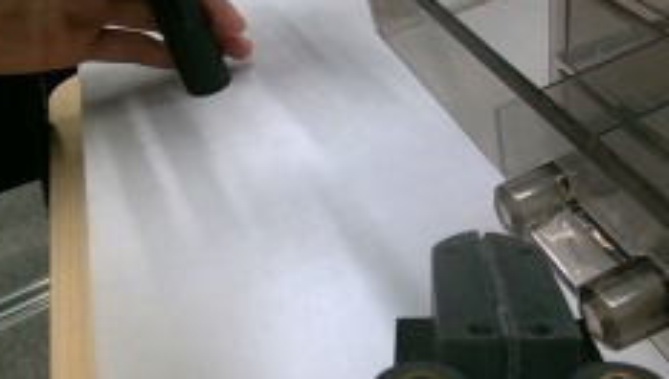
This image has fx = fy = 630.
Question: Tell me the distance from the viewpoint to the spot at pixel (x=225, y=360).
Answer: 20.2 centimetres

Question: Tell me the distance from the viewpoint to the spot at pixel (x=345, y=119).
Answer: 28.8 centimetres

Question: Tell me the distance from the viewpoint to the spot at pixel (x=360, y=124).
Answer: 28.2 centimetres

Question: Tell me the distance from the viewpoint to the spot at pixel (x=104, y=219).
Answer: 27.8 centimetres

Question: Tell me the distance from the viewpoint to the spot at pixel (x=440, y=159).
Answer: 24.9 centimetres

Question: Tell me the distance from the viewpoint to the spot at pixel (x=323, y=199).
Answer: 25.0 centimetres

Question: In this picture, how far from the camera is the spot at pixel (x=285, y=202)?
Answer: 25.4 centimetres

